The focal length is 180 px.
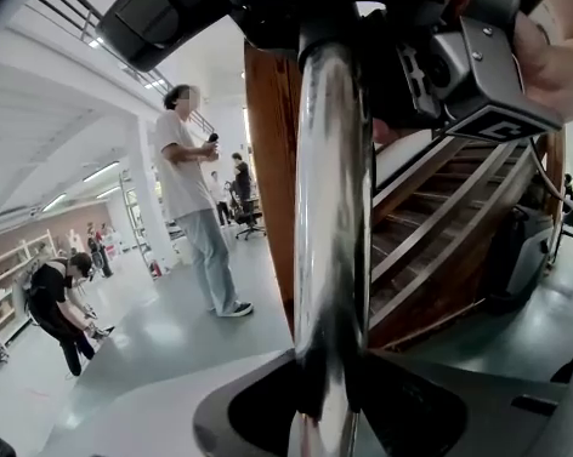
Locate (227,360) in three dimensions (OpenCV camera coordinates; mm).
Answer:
(-411, 814, 983)

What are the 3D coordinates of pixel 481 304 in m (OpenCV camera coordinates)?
(1.291, 0.475, 0.724)

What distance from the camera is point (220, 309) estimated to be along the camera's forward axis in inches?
54.12

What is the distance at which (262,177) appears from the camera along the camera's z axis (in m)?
0.339

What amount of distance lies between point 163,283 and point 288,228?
2.735 m

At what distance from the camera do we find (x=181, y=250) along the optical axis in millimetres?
2820

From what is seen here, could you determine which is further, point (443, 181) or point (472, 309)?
point (443, 181)

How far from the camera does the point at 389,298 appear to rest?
0.714 meters

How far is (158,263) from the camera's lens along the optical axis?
265.5 centimetres

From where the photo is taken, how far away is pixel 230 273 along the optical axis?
1.393 m

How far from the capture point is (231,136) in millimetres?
5962

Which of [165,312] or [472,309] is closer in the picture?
[472,309]

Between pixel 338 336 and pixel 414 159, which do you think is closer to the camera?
pixel 338 336

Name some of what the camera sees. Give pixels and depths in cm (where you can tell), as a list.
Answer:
- wand (333, 252)
- hall (193, 189): 119.7 cm

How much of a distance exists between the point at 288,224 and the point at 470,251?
0.945m

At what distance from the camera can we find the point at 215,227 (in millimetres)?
1310

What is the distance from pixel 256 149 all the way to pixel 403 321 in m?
0.910

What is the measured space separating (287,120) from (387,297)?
811 mm
